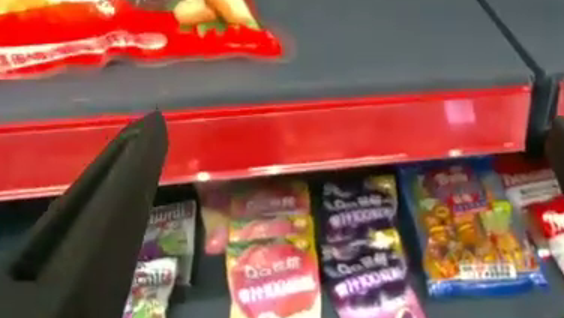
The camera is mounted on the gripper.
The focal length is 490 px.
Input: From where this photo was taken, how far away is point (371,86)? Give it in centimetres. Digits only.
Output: 27.8
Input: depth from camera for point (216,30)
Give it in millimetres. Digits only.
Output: 288
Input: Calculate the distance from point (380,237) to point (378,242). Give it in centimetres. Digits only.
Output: 0.7
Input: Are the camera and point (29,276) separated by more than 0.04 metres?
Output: yes
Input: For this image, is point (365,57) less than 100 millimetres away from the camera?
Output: no
